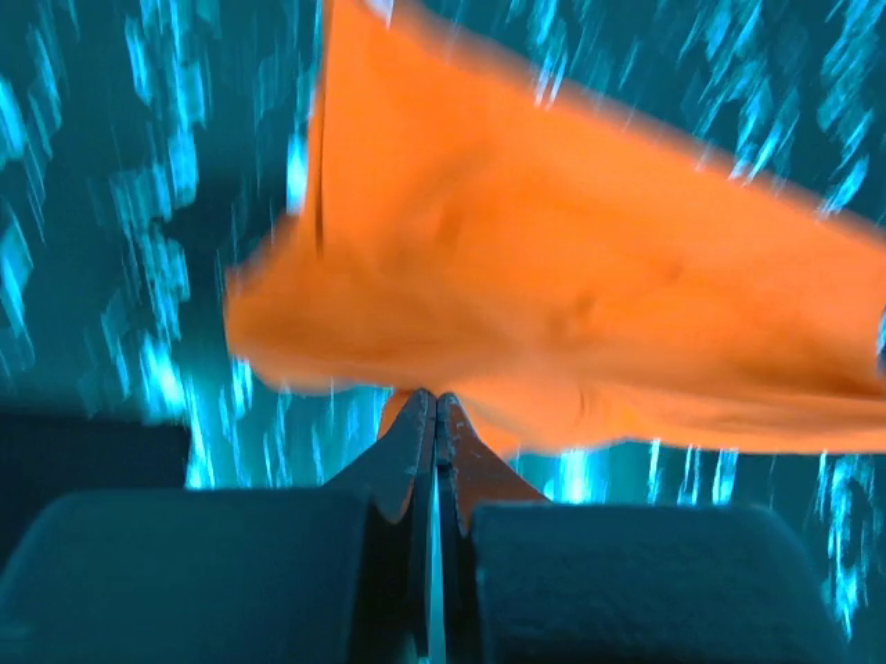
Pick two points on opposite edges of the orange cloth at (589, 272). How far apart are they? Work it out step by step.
Real span ≈ 29.5 cm
Edges: (529, 449), (642, 119)
Span in pixels = √((642 − 529)² + (449 − 119)²) = 349 px
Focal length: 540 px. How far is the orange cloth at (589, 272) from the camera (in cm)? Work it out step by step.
Distance from the camera = focal length × real span ÷ span in pixels = 540 × 29.5 ÷ 349 = 45.6 cm
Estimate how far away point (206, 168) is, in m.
0.369
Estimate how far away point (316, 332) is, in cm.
35.5
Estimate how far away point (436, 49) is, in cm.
40.9
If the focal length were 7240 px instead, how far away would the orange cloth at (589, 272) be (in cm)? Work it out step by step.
Distance from the camera = focal length × real span ÷ span in pixels = 7240 × 29.5 ÷ 349 = 612.0 cm
